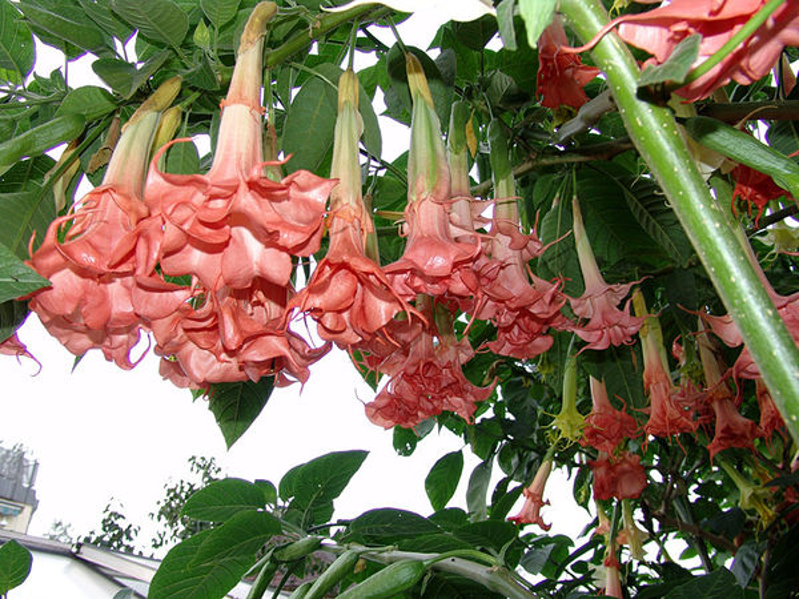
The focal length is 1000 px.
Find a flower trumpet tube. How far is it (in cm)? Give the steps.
Location: (95, 241)
Edge pixels: (73, 353), (167, 81)
Span in the image = √((167 − 73)² + (353 − 81)²) = 288 px
Actual span ≈ 24.8 cm
Depth = focal length × actual span / span in the image = 1000 × 24.8 / 288 = 86.1 cm
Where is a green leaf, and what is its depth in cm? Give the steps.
Location: (310, 125)
Edge pixels: (298, 169), (320, 79)
Span in the image = √((320 − 298)² + (169 − 79)²) = 93 px
Actual span ≈ 10.2 cm
Depth = focal length × actual span / span in the image = 1000 × 10.2 / 93 = 109.7 cm
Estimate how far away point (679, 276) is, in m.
1.550
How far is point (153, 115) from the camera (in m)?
0.930
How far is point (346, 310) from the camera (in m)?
0.866
